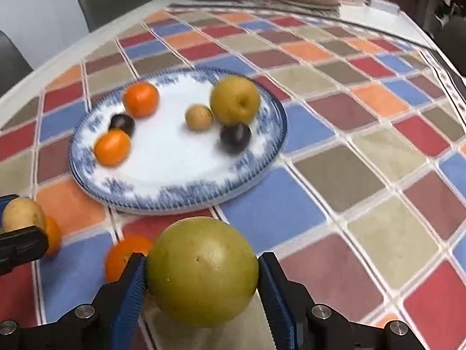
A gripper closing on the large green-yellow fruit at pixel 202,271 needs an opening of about 47 millimeters.
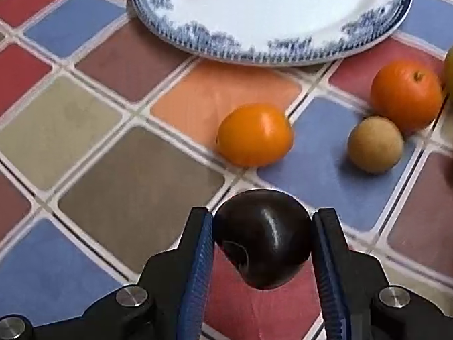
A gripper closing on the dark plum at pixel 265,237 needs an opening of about 27 millimeters.
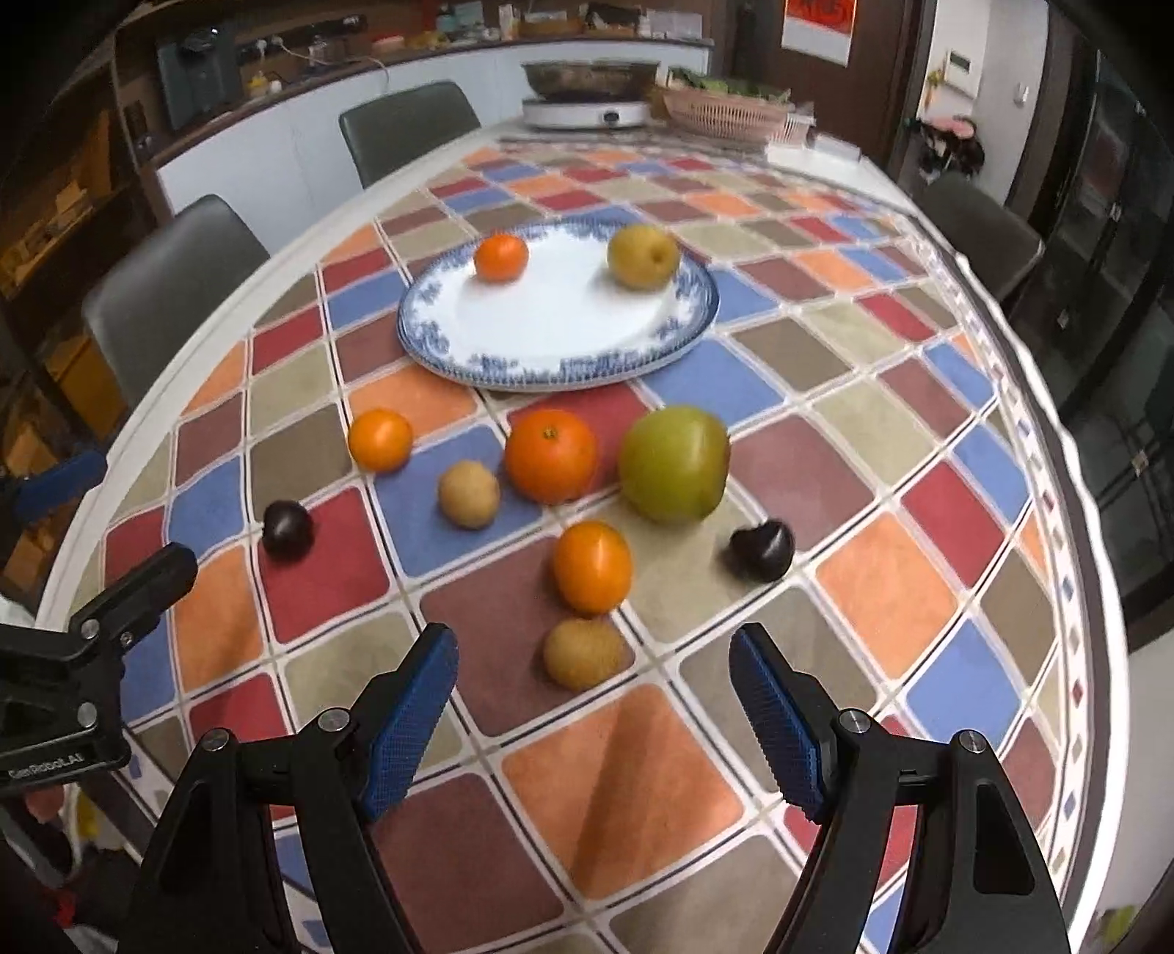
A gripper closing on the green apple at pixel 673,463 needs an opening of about 44 millimeters.
